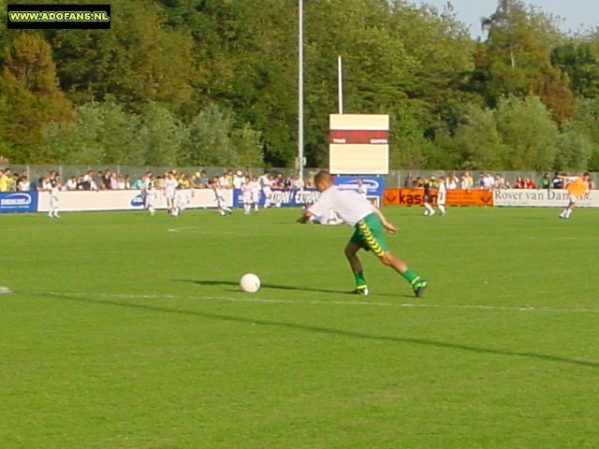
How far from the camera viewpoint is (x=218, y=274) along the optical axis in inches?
888

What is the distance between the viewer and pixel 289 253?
28.5 meters

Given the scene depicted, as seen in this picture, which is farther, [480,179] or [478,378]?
[480,179]

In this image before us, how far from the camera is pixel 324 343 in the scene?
13.4 meters

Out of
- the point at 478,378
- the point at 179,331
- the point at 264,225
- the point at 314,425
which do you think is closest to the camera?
the point at 314,425

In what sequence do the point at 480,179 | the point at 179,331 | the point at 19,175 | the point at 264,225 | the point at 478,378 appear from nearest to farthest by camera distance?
1. the point at 478,378
2. the point at 179,331
3. the point at 264,225
4. the point at 19,175
5. the point at 480,179

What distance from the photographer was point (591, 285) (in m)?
20.0

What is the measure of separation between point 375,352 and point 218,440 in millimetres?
4151

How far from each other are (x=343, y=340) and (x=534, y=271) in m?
10.0

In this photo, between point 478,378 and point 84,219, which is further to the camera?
point 84,219

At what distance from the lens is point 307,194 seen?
68.1 meters

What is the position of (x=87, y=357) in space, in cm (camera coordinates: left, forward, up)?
(198, 1244, -125)

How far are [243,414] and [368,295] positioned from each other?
907 centimetres

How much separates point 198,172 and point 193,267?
46525 mm

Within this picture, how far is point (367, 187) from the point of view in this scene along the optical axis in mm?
64875

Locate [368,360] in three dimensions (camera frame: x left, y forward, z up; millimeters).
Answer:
(-634, 12250, -1254)

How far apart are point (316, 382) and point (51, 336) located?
4.09 m

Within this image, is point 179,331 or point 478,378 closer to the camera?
point 478,378

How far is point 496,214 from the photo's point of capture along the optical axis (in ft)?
182

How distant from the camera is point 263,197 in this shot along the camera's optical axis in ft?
211

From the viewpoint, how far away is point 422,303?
57.1ft

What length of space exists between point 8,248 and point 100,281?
32.6ft

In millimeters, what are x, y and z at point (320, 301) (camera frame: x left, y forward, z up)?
(-281, 17719, -1029)
